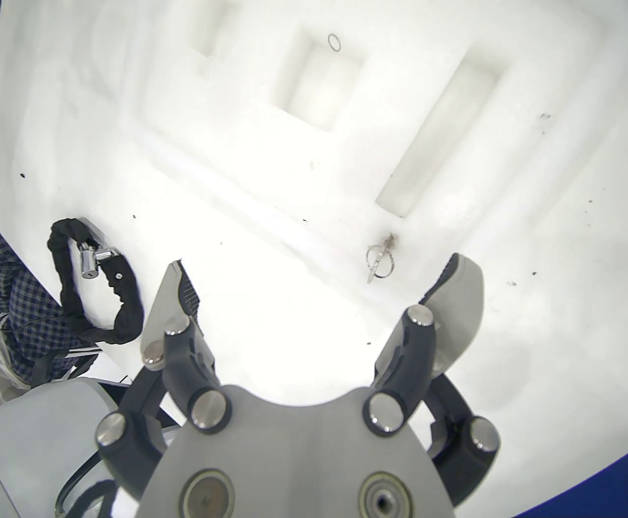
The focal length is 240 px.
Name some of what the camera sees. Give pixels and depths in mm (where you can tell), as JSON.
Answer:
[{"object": "small key", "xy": [379, 257], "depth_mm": 153}, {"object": "loose small ring", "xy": [333, 42]}]

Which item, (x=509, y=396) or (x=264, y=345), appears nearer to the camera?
(x=509, y=396)

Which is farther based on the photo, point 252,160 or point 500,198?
point 252,160

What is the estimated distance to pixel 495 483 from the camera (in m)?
0.202

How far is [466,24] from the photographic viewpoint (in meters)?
0.109

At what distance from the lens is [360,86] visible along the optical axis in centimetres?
13.6

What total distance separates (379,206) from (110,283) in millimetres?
344

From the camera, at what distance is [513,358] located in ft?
0.561

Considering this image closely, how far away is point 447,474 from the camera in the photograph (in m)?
0.059

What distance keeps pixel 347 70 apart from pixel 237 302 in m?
0.231

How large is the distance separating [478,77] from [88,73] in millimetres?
399

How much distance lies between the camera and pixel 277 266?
229 millimetres

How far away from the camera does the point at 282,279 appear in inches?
9.09

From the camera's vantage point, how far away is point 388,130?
0.137 m

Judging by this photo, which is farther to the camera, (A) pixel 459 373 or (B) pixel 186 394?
(A) pixel 459 373

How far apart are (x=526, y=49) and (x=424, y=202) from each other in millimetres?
90

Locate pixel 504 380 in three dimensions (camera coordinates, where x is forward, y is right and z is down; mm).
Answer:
(177, 161, 106)

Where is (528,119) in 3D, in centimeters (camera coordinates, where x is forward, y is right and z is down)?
(11.0, 11.4, -6.7)
